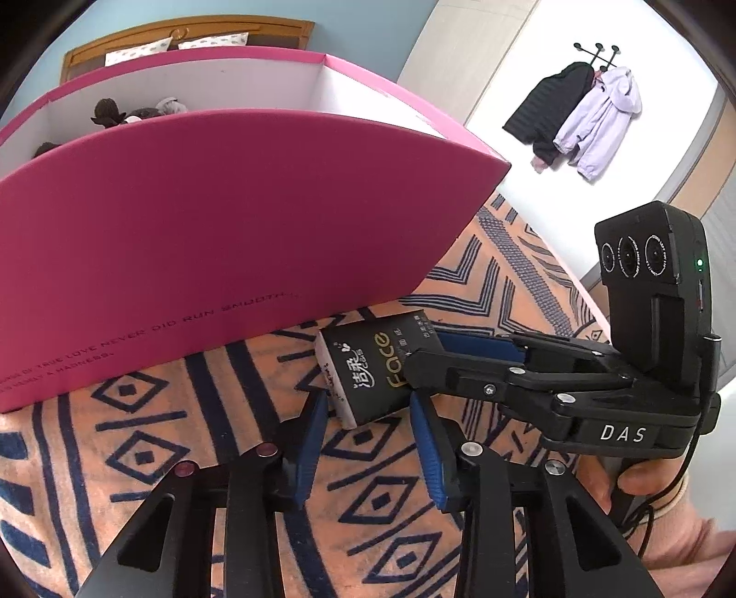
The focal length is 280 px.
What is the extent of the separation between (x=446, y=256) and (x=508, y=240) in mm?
133

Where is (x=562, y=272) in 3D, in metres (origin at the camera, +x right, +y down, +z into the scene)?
(0.264, -0.072, 0.321)

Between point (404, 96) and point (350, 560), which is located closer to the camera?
point (350, 560)

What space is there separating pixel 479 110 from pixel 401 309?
1.833m

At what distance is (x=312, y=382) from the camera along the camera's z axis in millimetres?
130

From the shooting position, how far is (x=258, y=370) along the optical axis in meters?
0.123

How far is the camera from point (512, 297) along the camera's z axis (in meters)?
0.236

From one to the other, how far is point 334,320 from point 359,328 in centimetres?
2.4

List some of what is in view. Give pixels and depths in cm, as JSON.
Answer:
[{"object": "pink box", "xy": [207, 239], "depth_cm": 6.8}, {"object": "black tissue pack", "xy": [368, 368], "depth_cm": 12.5}]

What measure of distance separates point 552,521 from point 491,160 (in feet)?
0.420

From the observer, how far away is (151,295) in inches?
2.77

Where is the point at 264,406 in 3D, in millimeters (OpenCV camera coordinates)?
(-47, 36, 115)

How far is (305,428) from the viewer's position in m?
0.088

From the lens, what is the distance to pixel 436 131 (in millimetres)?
131

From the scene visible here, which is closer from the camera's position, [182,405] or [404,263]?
[182,405]

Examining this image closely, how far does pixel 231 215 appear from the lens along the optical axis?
0.066 m

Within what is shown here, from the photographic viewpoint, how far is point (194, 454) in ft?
0.299

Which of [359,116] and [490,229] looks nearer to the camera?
[359,116]
